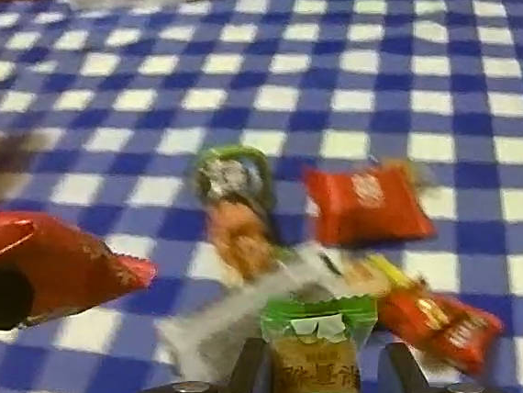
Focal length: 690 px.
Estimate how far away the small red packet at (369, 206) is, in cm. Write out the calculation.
Physical span: about 4.0 cm
Edge pixels: (365, 166), (373, 241)
Span in pixels = sqrt((373 - 365)^2 + (241 - 166)^2) = 75 px
Depth = focal length * physical span / span in pixels = 690 * 4.0 / 75 = 36.8 cm
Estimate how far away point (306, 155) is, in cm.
43.7
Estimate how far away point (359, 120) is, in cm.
46.6
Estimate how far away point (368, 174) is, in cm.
37.1
